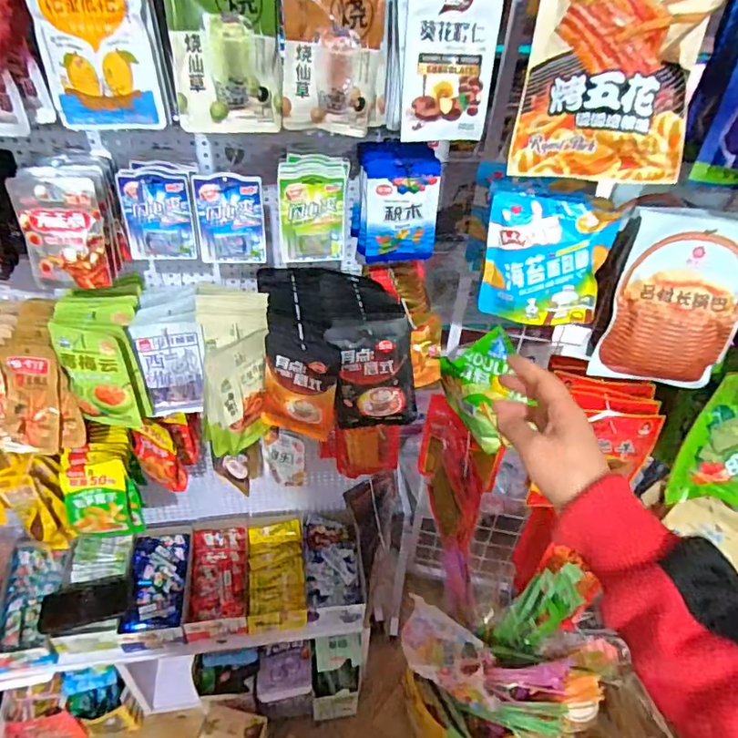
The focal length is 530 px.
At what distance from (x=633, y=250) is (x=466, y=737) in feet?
2.914

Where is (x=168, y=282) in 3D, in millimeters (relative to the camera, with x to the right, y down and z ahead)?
(-315, -135, 833)

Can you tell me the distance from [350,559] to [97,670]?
1.757ft

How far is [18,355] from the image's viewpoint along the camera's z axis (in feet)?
2.385

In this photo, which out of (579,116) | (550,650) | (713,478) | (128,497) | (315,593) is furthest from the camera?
(315,593)

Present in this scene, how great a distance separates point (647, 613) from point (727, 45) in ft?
1.971

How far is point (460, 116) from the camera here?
0.606 m

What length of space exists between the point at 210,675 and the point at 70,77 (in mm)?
1114

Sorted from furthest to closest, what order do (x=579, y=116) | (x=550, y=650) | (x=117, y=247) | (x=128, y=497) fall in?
1. (x=550, y=650)
2. (x=128, y=497)
3. (x=117, y=247)
4. (x=579, y=116)

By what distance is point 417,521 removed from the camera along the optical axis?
4.498ft

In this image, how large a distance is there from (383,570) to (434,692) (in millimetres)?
412

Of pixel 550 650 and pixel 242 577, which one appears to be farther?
pixel 242 577

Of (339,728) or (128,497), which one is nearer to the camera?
(128,497)

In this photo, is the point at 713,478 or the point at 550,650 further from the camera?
the point at 550,650

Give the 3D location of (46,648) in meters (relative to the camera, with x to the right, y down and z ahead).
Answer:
(-0.601, 0.520, 0.990)

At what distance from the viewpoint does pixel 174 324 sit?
765 millimetres

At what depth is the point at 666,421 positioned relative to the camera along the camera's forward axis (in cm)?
85.8

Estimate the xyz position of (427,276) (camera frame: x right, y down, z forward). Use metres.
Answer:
(0.153, -0.241, 1.384)

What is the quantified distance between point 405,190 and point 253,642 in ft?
2.950

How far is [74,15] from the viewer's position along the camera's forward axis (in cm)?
49.7

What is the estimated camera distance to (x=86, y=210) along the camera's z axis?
0.632 m

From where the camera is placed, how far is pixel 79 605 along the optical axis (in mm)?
1094

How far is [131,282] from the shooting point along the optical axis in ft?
2.629
